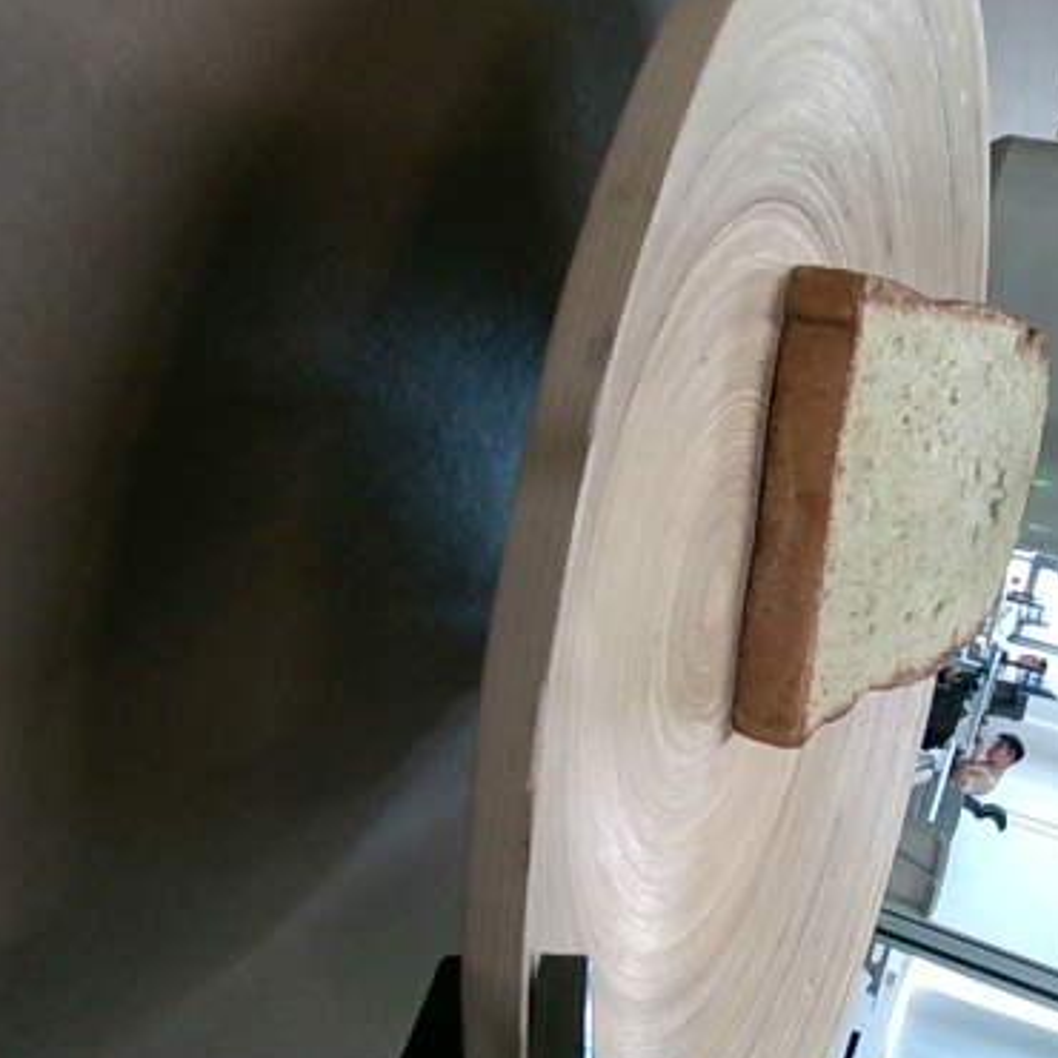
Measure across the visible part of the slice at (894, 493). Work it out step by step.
True size ≈ 9.9 cm
Opposite edges: (863, 697), (924, 298)
Size in the image = √((924 − 863)² + (697 − 298)²) = 404 px
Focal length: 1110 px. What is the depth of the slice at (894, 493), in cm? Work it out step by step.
Distance from the camera = focal length × true size ÷ size in the image = 1110 × 9.9 ÷ 404 = 27.2 cm
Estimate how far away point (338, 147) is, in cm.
14.9
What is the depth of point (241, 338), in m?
0.142
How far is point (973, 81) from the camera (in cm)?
27.1
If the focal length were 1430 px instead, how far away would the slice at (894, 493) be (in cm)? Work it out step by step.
Distance from the camera = focal length × true size ÷ size in the image = 1430 × 9.9 ÷ 404 = 35.0 cm
